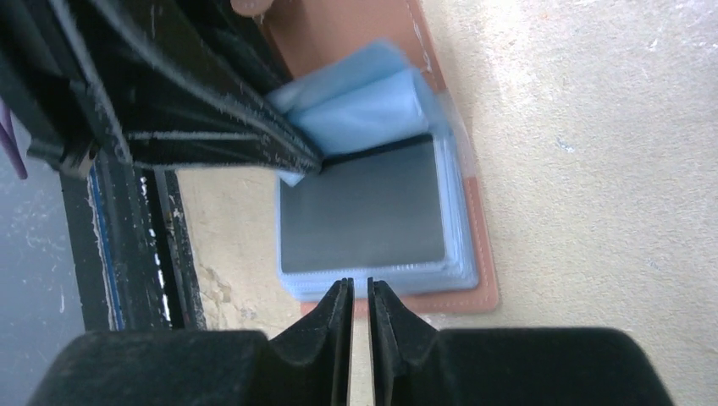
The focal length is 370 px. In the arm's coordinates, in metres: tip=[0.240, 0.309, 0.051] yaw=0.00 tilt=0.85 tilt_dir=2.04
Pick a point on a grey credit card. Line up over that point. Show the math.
Grey credit card: pixel (360, 215)
Spot straight below the gripper: (379, 264)
Error right in the image ≈ -0.011 m
Error up in the image ≈ 0.022 m
Image right, in the arm's axes = (cos(yaw), sin(yaw)) = (cos(0.00), sin(0.00)) = (1.000, 0.000)
Image up, in the arm's axes = (-sin(yaw), cos(yaw)) = (0.000, 1.000)
Move = error right × image right + error up × image up = -0.011 × (1.000, 0.000) + 0.022 × (0.000, 1.000) = (-0.011, 0.022) m
New position = tip + move = (0.240, 0.309) + (-0.011, 0.022) = (0.229, 0.331) m
Distance to move = √((-0.011)² + 0.022²) = 0.025 m
Lined up to begin with (within 0.02 m)? 0.025 ≥ 0.02, so no
